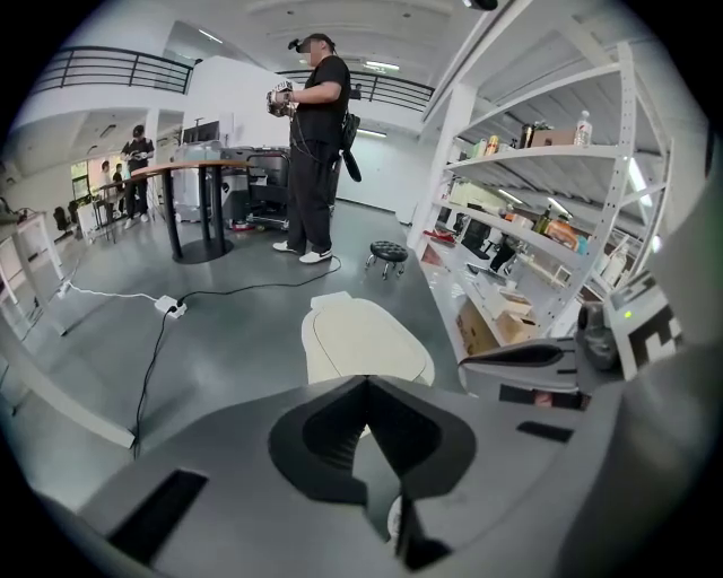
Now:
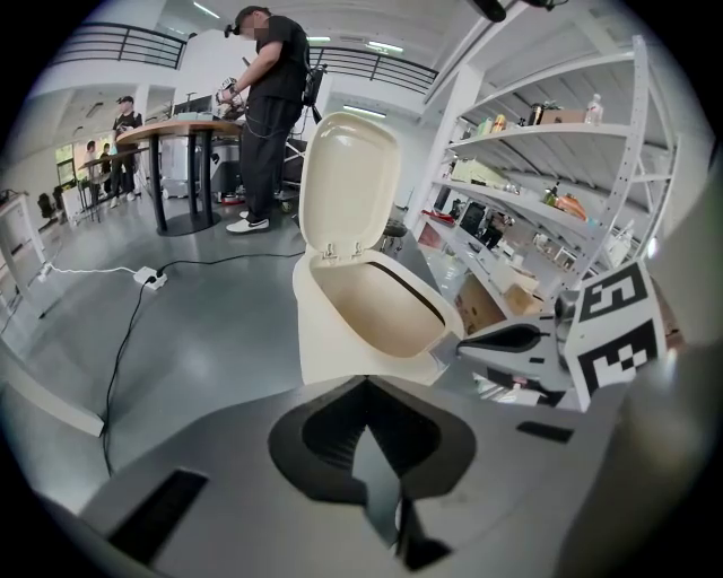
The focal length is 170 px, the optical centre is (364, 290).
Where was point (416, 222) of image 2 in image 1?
[418, 242]
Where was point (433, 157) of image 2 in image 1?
[432, 177]
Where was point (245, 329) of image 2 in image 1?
[261, 356]
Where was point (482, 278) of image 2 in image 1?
[477, 303]
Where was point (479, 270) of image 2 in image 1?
[475, 294]
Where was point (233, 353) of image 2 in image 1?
[251, 379]
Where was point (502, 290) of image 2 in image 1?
[494, 316]
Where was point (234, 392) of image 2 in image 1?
hidden
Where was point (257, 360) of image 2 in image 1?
[272, 385]
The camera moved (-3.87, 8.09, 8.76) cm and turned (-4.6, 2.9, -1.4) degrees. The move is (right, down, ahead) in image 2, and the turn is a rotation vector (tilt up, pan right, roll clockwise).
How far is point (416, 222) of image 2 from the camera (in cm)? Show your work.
Match in image 1: (418, 242)
Lens distortion: small
Corrected for the turn = (418, 242) rotated by (4.6, -2.9, 1.4) degrees = (411, 229)
Parallax in y = 229 - 222 = 7 px, too small to triangulate
Estimated depth ≈ 219.8 cm
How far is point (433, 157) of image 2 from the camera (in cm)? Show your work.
Match in image 1: (432, 177)
Lens distortion: too large to triangulate
Estimated depth ≈ 177.0 cm
